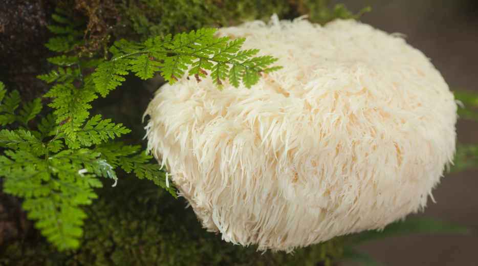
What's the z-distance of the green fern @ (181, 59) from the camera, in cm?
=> 15.8
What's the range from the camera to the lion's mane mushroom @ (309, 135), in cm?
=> 16.4
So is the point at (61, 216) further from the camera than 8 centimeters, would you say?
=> yes
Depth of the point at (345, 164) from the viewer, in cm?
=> 16.9
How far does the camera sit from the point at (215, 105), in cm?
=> 17.9
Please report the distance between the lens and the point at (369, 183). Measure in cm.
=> 17.4
